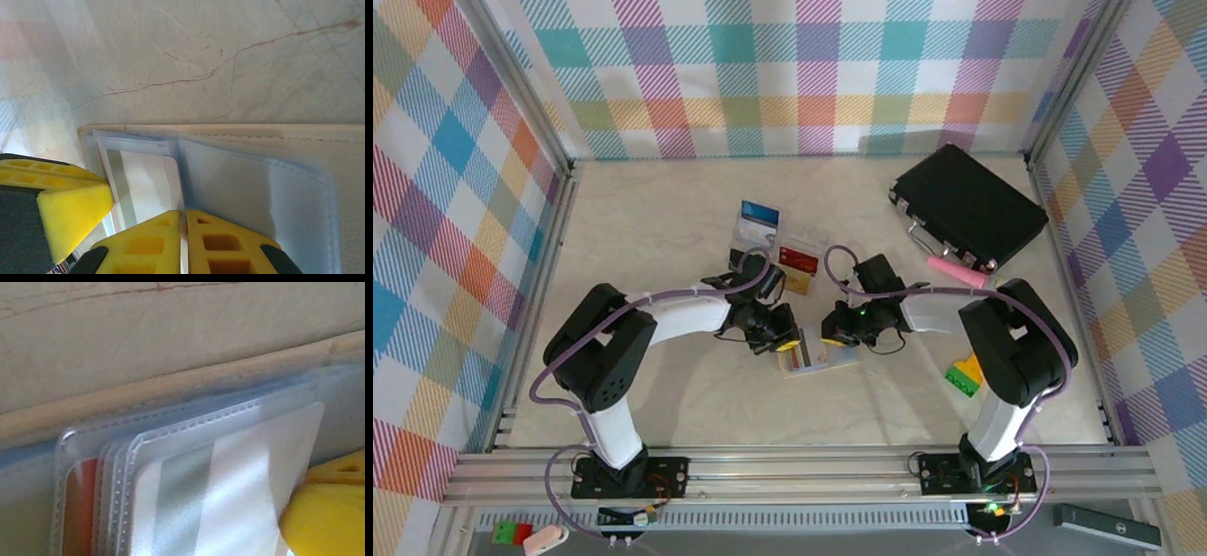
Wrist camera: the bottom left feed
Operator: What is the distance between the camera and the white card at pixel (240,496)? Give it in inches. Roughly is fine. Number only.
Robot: 4
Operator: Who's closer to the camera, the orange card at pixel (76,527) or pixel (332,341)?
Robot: orange card at pixel (76,527)
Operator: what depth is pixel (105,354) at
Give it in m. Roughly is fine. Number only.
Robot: 0.08
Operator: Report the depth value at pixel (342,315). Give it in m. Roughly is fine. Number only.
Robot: 0.12
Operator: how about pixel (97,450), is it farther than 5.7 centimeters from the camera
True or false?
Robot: true
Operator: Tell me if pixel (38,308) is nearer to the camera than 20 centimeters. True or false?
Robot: true
